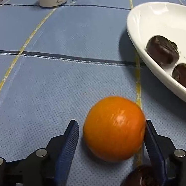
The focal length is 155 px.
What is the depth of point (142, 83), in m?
0.17
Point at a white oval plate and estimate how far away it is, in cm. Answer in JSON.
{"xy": [161, 14], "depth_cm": 24.5}
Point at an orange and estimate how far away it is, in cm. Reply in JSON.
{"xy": [114, 128], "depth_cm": 9.2}
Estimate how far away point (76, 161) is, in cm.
11.2
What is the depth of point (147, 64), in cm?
14.6
